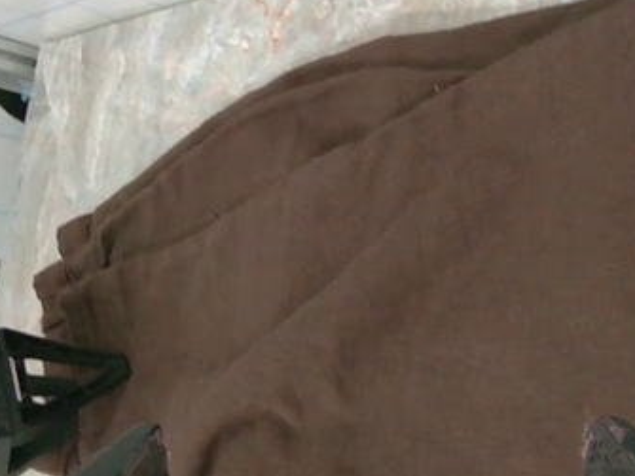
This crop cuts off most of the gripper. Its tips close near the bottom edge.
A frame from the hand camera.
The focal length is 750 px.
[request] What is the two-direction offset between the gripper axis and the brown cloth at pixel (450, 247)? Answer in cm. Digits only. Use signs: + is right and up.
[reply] +3.3, -8.2
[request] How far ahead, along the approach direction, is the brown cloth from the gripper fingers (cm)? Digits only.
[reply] 19.4
